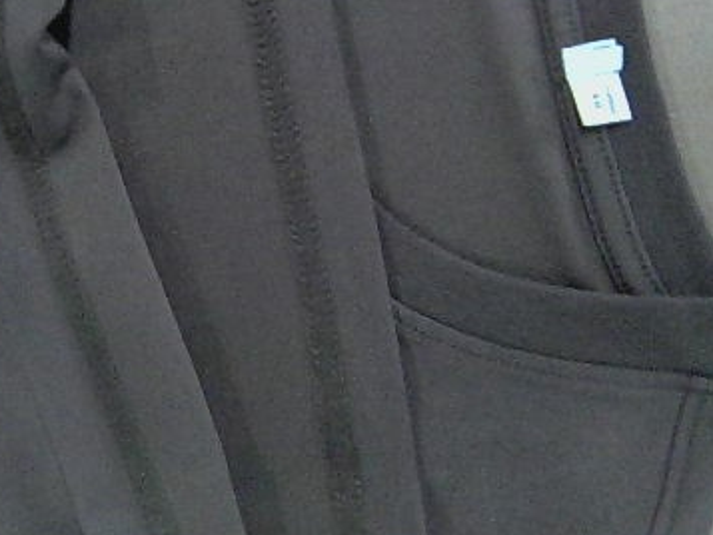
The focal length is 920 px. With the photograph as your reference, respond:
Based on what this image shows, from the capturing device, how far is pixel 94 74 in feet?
0.740

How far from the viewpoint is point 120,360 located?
0.219m

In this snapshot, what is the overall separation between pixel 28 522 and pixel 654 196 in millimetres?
169

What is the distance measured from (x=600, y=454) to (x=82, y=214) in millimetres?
135

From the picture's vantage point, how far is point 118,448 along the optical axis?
221 mm

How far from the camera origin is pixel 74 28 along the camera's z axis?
0.225 m

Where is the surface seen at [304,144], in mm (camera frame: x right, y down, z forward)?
(-13, -30, 222)

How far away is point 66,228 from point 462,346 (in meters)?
0.099

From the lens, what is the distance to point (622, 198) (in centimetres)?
22.0

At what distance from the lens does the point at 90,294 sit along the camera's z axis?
0.712ft

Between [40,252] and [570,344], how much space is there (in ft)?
0.417

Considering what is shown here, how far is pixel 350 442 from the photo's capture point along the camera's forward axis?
224 mm

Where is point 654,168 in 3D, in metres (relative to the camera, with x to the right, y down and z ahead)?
(0.068, -0.023, 0.219)

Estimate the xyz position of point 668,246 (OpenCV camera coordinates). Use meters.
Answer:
(0.071, -0.005, 0.219)

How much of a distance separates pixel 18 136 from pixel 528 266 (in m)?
0.128

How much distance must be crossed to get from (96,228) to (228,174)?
1.37 inches

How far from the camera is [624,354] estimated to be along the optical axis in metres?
0.221

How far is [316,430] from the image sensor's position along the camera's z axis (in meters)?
0.225
